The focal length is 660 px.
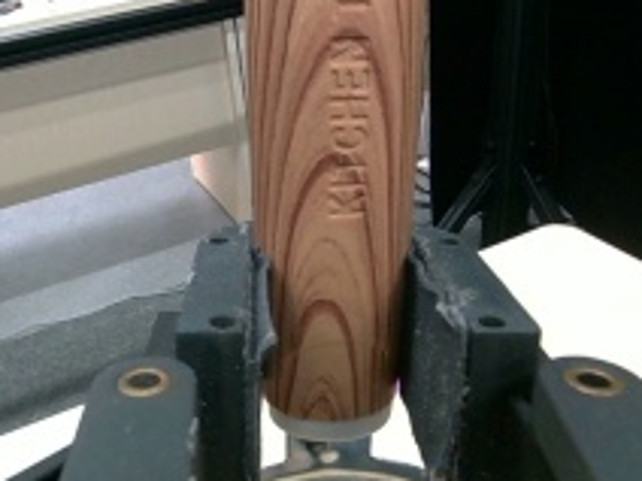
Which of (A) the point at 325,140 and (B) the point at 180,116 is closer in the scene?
(A) the point at 325,140

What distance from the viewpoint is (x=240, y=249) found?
0.102 m

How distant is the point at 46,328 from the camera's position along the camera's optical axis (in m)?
1.717

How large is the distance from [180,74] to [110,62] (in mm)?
184

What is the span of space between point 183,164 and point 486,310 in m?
2.569

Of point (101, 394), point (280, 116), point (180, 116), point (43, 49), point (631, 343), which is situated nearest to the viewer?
point (101, 394)

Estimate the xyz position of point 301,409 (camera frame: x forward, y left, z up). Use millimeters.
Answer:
(104, 3, -27)

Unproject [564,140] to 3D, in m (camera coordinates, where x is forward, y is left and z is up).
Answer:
(1.467, -0.529, 0.218)

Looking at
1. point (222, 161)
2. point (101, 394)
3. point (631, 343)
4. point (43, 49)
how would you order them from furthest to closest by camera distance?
point (222, 161)
point (43, 49)
point (631, 343)
point (101, 394)

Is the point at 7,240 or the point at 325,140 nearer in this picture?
the point at 325,140

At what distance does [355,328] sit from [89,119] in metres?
1.637

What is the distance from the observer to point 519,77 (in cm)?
145.3

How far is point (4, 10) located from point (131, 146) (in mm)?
438

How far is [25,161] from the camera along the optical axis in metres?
1.562

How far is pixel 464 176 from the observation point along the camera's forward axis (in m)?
1.665

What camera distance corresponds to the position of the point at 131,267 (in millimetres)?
1952

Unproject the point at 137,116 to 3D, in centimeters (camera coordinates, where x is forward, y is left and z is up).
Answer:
(166.3, 47.3, 32.0)

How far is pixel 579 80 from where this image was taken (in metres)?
1.370

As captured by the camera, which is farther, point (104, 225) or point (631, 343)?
point (104, 225)

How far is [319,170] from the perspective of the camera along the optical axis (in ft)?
0.301

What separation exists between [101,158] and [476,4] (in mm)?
976

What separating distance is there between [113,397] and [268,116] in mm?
44

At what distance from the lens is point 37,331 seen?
171.1cm
